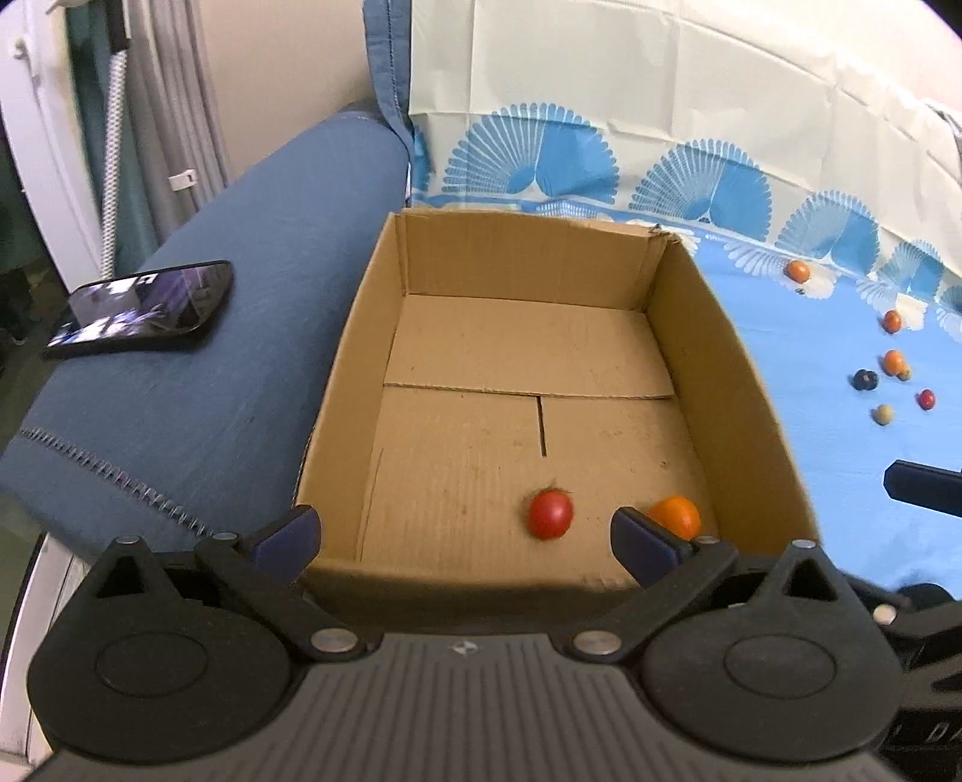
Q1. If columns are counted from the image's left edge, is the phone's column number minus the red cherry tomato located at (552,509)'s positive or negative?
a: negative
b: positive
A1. a: negative

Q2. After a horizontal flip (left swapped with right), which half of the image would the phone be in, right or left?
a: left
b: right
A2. b: right

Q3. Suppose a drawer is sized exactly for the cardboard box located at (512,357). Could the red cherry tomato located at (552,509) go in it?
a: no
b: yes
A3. b: yes

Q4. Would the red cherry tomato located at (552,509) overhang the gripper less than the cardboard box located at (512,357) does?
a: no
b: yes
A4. b: yes

